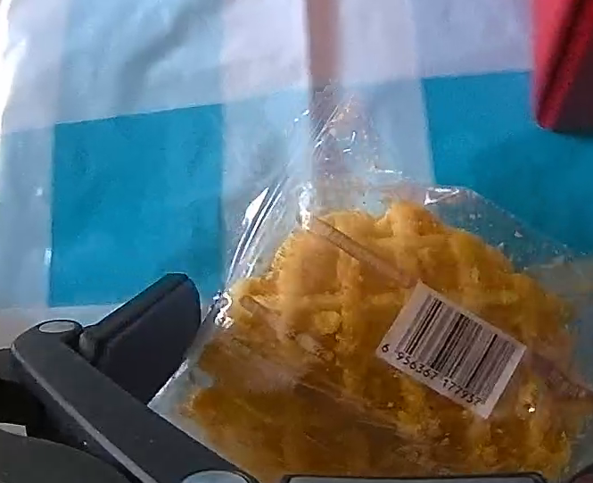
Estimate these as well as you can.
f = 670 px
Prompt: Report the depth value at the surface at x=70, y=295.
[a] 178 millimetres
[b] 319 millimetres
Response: a

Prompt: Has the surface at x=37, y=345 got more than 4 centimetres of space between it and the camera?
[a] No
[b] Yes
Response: b

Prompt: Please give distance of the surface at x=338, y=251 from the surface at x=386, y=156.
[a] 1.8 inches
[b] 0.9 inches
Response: a

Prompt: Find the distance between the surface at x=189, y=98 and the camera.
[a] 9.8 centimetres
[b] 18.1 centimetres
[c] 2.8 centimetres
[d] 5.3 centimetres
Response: b

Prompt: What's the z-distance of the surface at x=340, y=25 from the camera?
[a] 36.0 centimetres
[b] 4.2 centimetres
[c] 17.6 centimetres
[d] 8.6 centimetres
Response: c

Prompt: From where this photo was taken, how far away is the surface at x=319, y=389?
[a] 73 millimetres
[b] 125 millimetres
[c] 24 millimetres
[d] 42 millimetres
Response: b

